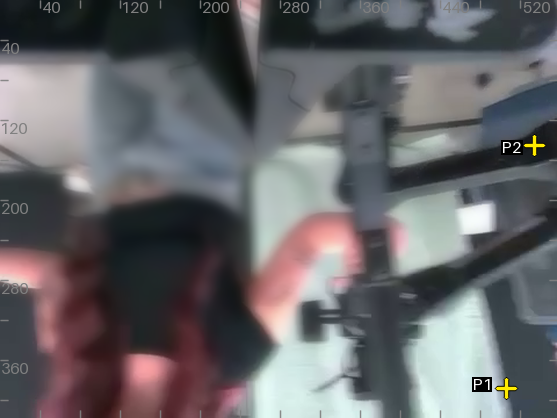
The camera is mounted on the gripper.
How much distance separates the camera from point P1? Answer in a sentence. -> From the lens, point P1 is about 1.87 metres away.
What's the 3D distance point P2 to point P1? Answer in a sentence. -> Measured in 3D, the distance from point P2 to point P1 is 1.97 metres.
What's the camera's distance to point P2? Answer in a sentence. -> Point P2 sits 0.42 metres from the camera.
